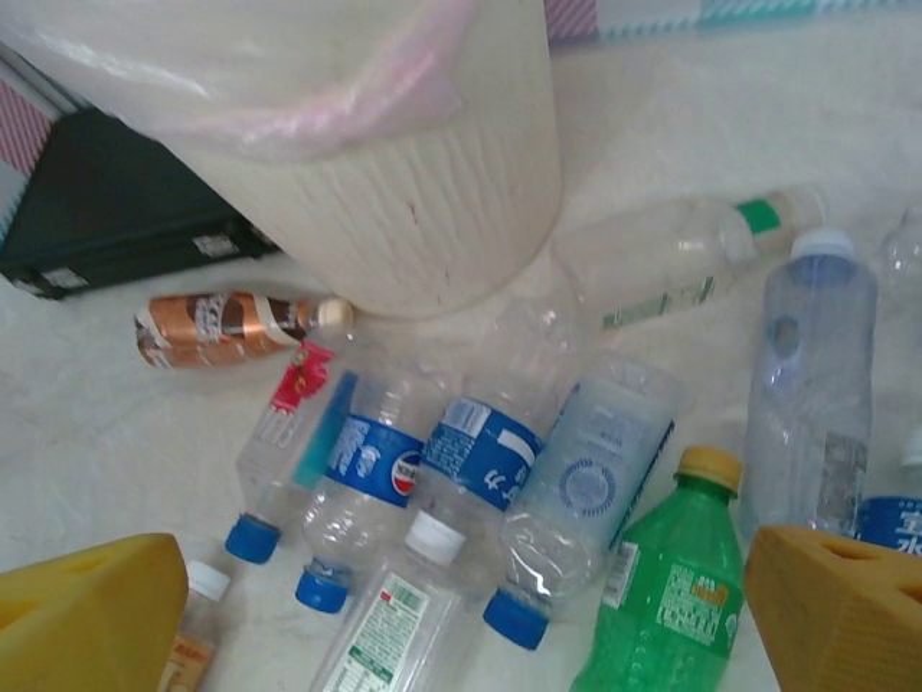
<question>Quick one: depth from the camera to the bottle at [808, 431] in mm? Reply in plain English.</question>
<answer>276 mm.</answer>
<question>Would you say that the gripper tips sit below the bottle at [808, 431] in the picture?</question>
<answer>Yes.</answer>
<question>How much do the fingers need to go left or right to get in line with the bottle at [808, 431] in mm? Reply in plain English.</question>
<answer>172 mm right to line up with the bottle at [808, 431].</answer>
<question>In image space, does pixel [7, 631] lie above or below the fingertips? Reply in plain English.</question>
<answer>Pixel [7, 631] appears below the fingertips in the image.</answer>
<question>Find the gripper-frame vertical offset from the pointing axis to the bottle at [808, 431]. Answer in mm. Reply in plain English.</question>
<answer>The up/down offset of the bottle at [808, 431] from the tool axis, in the tool frame, is 86 mm down.</answer>
